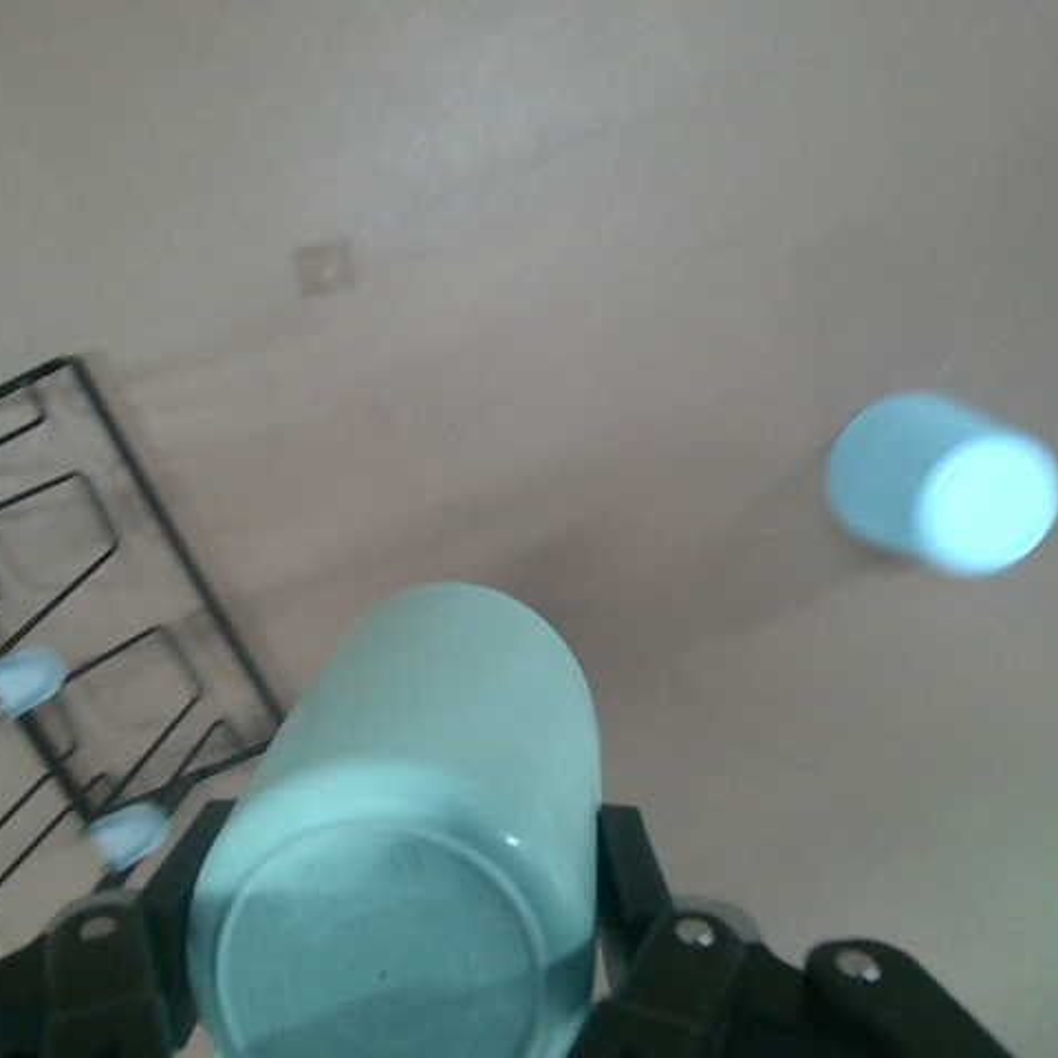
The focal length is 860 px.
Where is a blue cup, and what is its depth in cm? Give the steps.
Position in the image: (942, 486)
Edge pixels: (833, 444), (1053, 524)
Apparent size = sqrt((1053 - 833)^2 + (524 - 444)^2) = 234 px
Real size: about 10.2 cm
Depth = focal length * real size / apparent size = 860 * 10.2 / 234 = 37.5 cm
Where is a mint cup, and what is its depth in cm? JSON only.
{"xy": [397, 887], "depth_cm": 11.4}
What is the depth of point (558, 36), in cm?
38.0
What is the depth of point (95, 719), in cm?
47.1
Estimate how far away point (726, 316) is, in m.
0.408
